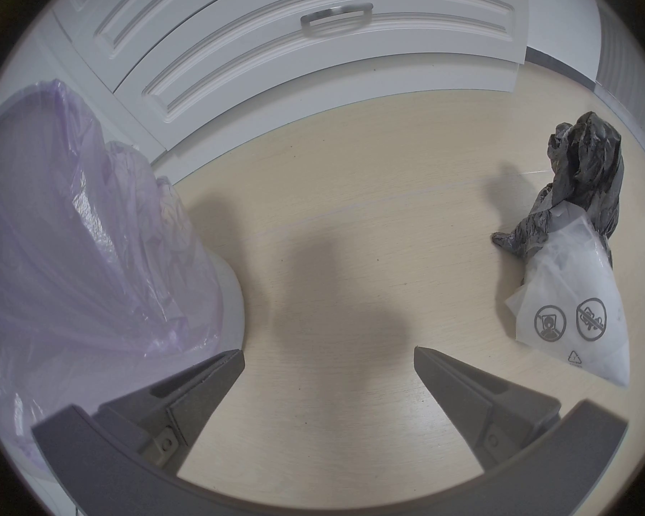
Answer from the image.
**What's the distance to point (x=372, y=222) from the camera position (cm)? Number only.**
18.3

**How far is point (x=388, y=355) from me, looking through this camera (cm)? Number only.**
13.1

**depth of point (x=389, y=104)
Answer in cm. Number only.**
25.7

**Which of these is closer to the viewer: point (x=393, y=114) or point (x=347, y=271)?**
point (x=347, y=271)

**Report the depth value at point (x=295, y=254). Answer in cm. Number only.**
19.4

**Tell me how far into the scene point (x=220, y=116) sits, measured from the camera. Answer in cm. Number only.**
27.1

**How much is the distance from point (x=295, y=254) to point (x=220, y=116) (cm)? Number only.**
31.7

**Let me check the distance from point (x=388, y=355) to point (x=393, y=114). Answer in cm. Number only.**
33.3

